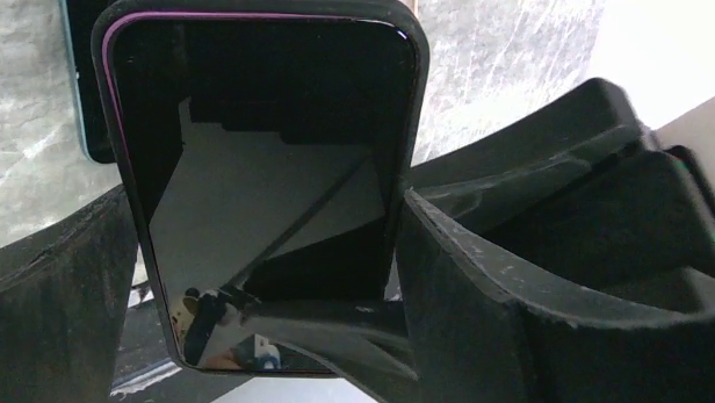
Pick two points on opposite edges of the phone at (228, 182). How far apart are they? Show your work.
True size ≈ 7.3 cm
Edges: (123, 180), (404, 186)
Apparent size = sqrt((404 - 123)^2 + (186 - 180)^2) = 281 px
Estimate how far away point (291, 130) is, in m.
0.121
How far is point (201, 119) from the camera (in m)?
0.119
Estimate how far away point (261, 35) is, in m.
0.107
